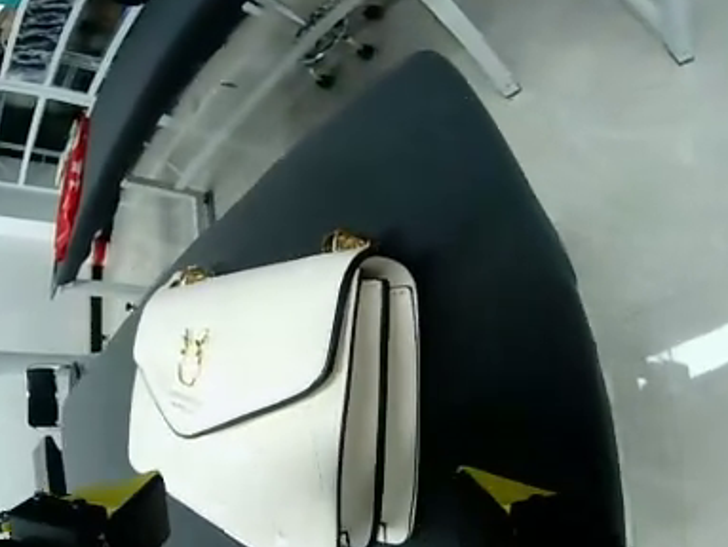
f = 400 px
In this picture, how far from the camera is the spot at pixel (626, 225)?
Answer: 76.3cm.
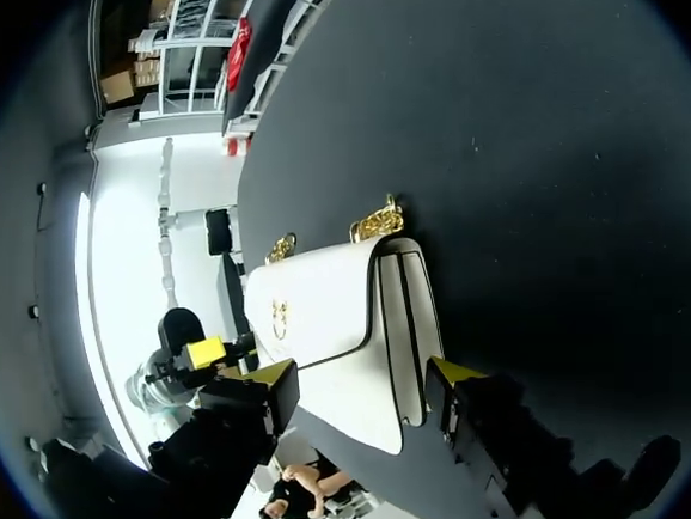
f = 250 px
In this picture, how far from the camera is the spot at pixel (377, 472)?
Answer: 24.6cm.
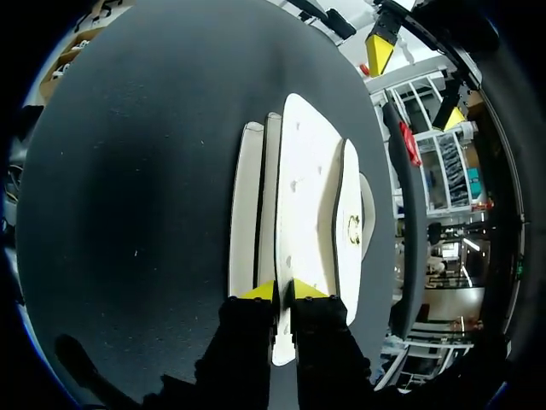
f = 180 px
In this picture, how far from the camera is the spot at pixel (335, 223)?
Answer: 12.7cm.
